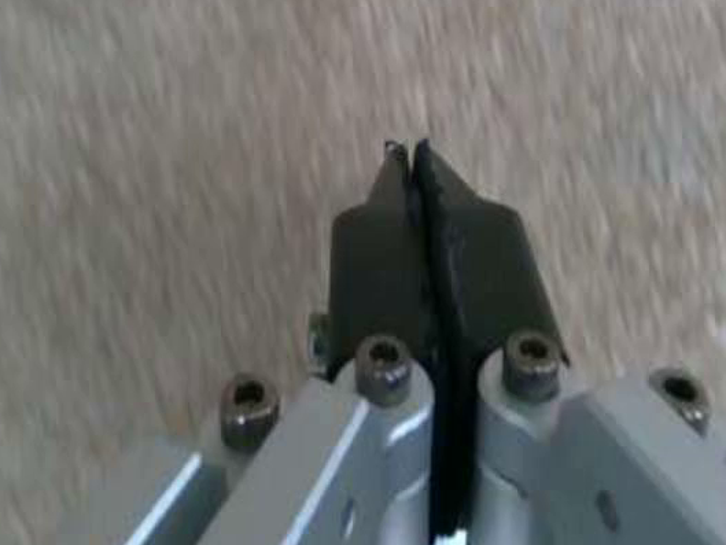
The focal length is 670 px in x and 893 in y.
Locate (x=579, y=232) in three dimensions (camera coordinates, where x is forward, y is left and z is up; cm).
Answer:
(14.9, -4.9, 0.7)

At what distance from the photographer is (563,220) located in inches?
5.87

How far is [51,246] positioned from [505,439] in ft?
0.322

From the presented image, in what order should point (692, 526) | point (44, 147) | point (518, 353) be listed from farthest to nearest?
point (44, 147) → point (518, 353) → point (692, 526)

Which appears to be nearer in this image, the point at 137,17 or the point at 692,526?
the point at 692,526

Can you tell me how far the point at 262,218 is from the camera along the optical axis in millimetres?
144

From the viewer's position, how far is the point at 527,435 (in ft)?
0.298

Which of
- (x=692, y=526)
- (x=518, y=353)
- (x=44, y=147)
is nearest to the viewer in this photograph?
(x=692, y=526)

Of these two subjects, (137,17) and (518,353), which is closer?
(518,353)

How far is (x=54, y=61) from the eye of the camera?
0.140 m

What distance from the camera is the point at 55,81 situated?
13.9 centimetres

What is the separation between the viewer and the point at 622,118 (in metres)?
0.152

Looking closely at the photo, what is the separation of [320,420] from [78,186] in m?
0.083

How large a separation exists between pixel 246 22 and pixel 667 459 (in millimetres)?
108

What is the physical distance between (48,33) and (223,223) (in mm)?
49

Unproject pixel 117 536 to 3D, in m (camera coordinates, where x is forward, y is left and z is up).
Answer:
(0.070, 0.025, -0.020)

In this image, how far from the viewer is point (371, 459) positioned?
0.087 metres

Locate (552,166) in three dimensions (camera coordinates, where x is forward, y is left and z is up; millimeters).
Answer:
(150, -43, 18)

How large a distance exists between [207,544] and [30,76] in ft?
0.341

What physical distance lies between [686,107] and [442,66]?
58 millimetres

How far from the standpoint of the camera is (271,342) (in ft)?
0.467

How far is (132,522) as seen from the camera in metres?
0.072

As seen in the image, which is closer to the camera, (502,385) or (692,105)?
(502,385)
